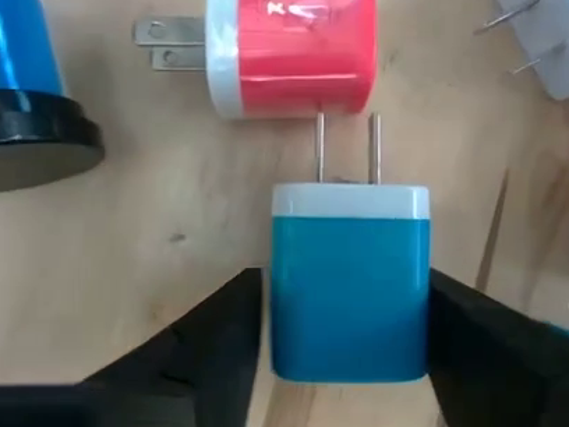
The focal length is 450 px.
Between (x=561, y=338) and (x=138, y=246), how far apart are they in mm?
96

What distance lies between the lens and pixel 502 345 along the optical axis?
67 millimetres

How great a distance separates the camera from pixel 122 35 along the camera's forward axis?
4.74 inches

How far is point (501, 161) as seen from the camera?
11.9 cm

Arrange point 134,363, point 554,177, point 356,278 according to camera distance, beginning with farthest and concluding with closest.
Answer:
1. point 554,177
2. point 356,278
3. point 134,363

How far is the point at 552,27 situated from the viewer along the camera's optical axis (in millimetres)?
105

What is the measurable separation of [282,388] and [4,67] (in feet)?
0.314

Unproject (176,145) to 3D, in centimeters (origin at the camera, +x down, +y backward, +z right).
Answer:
(-1.8, -12.0, -2.8)

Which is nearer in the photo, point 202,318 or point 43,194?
point 202,318

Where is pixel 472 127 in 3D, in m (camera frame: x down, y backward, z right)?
(-0.023, -0.119, 0.050)

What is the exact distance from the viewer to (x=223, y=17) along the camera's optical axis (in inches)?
3.56

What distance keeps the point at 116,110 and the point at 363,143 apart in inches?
2.56

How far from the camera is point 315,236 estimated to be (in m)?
0.088

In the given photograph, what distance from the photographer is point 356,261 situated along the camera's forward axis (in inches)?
3.44

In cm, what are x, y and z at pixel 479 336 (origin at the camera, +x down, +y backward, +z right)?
(2.0, -7.4, 3.2)

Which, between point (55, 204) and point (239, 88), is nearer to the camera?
point (239, 88)

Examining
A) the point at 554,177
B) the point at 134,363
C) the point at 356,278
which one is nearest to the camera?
the point at 134,363

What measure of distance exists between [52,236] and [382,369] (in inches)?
3.50

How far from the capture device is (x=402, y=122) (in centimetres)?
11.9

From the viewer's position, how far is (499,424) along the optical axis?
0.069 metres

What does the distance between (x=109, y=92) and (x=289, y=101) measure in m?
0.051

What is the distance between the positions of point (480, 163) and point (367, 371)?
6.5 cm

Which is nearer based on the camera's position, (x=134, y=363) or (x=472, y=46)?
(x=134, y=363)
